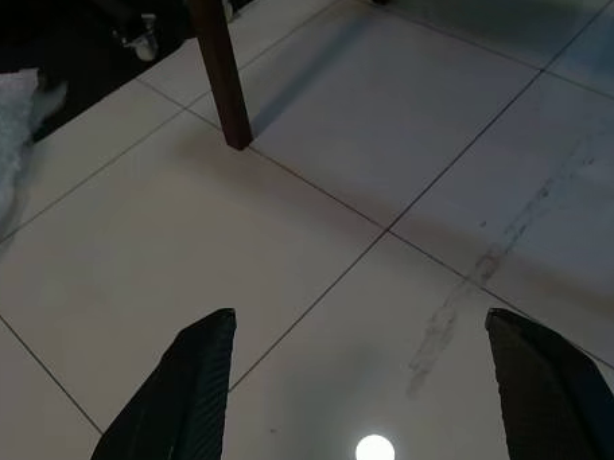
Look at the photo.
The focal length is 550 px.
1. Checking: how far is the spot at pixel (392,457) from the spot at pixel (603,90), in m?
0.835 m.
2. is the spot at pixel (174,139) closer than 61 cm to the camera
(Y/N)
N.
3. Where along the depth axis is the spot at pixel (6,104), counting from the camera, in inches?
45.4 in.
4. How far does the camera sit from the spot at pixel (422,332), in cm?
82.5 cm.
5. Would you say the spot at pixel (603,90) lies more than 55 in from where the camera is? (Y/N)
N.
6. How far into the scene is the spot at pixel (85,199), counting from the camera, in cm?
104.7 cm.
